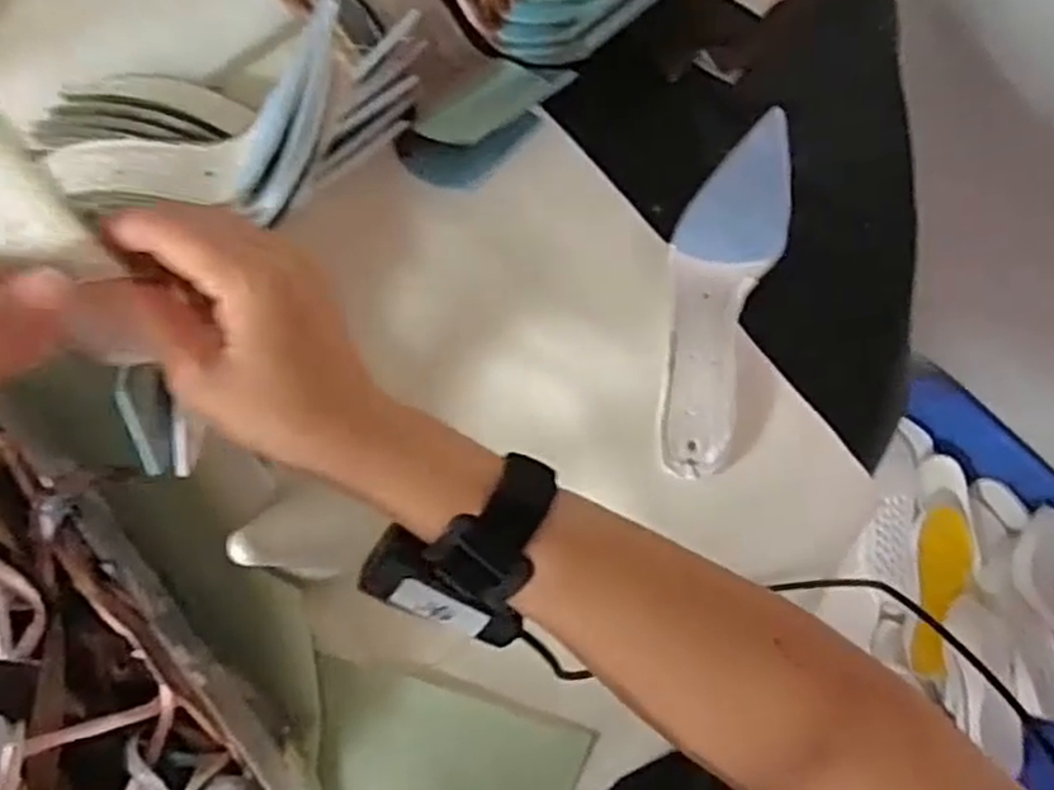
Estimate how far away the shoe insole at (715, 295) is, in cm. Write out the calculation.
Edge pixels: (768, 110), (672, 474)
True size ≈ 24.5 cm
Apparent size = √((768 − 672)² + (474 − 110)²) = 376 px
Focal length ≈ 840 px
Distance = focal length × true size ÷ apparent size = 840 × 24.5 ÷ 376 = 54.7 cm
